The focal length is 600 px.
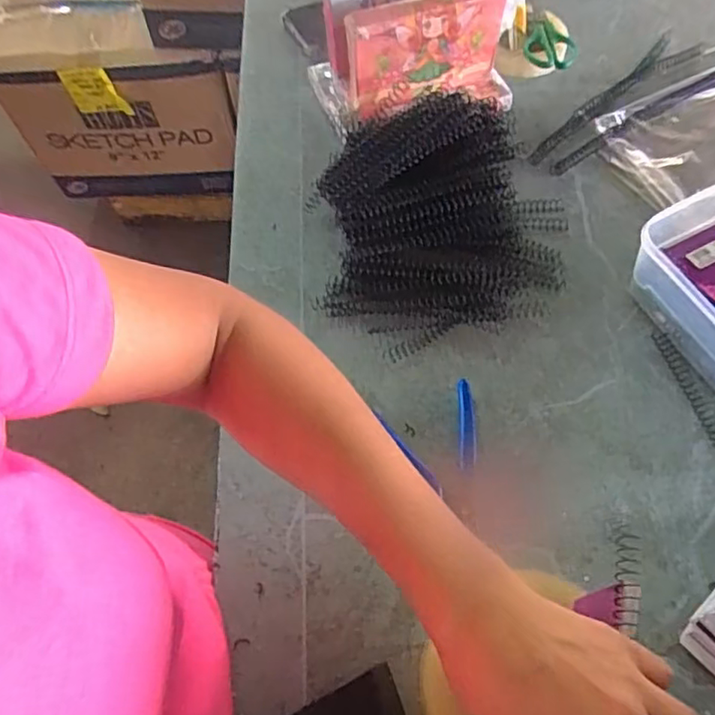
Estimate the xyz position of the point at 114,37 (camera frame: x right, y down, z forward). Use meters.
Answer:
(-0.526, -0.691, 1.422)

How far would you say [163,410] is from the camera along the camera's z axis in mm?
1396

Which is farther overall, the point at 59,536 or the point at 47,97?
the point at 47,97

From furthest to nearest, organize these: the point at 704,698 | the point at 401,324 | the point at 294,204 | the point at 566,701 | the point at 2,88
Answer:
the point at 2,88 → the point at 294,204 → the point at 401,324 → the point at 704,698 → the point at 566,701

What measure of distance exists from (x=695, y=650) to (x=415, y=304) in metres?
0.33

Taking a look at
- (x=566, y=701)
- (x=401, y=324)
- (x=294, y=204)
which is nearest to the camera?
(x=566, y=701)

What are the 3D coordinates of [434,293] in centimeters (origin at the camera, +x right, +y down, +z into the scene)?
(6.8, -5.3, 52.5)

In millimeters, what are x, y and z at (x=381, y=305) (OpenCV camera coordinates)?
(23, -43, 530)

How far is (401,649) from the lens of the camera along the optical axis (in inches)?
15.54

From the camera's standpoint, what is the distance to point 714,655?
373mm

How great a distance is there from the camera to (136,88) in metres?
1.42

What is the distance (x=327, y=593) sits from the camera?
0.42m

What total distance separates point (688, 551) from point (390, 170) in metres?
0.41

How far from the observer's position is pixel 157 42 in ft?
4.57

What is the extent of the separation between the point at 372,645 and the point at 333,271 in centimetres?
31.9

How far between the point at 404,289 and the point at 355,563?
23.9cm

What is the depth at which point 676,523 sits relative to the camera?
435 millimetres

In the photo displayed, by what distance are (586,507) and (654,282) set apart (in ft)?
0.67

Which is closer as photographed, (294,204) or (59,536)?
(59,536)

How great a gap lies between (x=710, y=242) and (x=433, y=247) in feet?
0.83

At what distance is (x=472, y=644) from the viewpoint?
0.771 feet

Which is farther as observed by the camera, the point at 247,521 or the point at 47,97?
the point at 47,97

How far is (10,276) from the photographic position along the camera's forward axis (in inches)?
9.32
